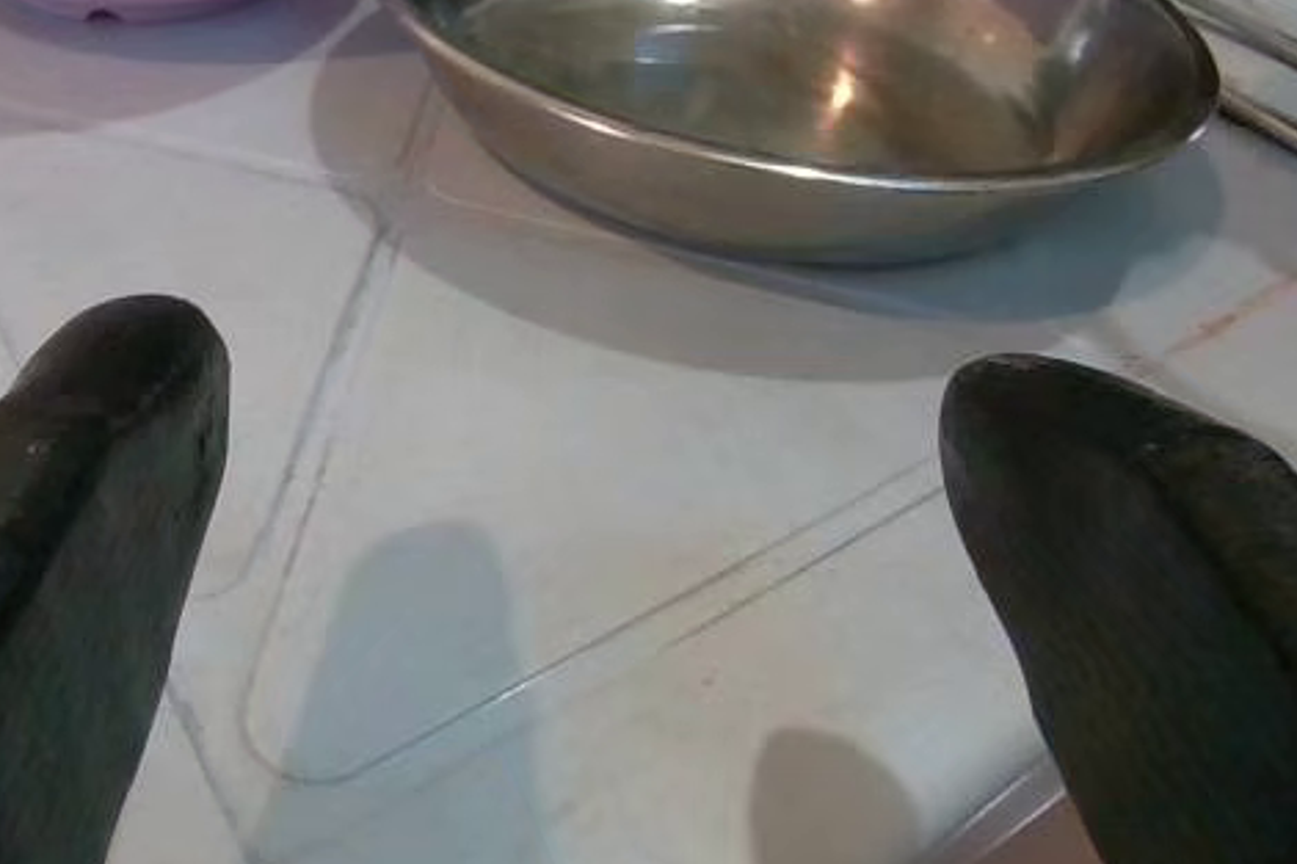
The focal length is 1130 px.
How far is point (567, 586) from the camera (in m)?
0.141
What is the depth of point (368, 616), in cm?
13.4
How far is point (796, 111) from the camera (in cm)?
23.5
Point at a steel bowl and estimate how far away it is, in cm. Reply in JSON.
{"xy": [768, 56], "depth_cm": 25.0}
